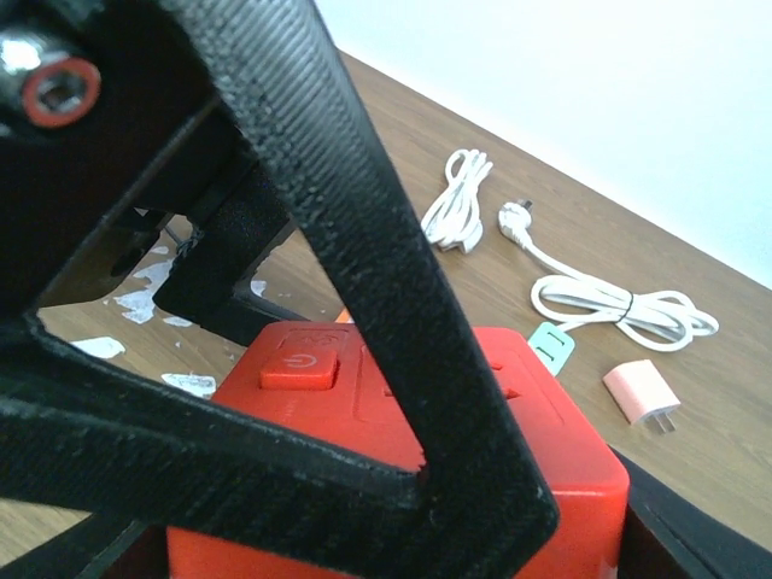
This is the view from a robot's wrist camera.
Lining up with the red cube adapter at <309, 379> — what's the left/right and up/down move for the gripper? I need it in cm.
Left 1.3 centimeters, up 2.6 centimeters.
